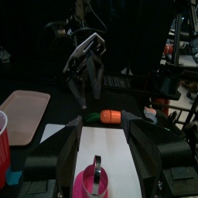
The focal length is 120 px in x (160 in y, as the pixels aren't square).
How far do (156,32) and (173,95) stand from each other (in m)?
0.26

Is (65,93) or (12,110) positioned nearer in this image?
(12,110)

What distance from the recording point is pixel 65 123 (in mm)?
390

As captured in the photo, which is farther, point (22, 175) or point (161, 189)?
point (22, 175)

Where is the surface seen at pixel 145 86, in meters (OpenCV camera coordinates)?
(0.267, -0.056, 0.699)

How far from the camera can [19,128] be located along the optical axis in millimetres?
345

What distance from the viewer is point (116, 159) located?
12.80 inches

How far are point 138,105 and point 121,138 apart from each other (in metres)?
0.19

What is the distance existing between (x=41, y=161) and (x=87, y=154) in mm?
265

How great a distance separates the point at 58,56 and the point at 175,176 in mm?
683

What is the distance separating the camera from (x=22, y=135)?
0.33 meters

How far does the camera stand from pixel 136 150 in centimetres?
11.5

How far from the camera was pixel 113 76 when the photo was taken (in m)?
0.69

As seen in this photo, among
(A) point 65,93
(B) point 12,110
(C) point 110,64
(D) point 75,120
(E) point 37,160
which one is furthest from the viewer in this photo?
(C) point 110,64

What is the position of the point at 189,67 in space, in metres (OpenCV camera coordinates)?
(0.610, -0.160, 0.808)

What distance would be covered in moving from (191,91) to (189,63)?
2072mm

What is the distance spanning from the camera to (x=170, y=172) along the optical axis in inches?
2.78

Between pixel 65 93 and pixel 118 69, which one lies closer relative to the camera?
pixel 65 93

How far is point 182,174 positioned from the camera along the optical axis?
0.07 meters

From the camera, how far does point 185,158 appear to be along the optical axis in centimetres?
7.2

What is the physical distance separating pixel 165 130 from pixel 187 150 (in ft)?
0.06

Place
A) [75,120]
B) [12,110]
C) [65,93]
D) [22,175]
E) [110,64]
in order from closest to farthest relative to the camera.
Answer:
[75,120]
[22,175]
[12,110]
[65,93]
[110,64]

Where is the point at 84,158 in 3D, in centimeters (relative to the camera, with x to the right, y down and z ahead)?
(-3.7, 11.6, 31.2)
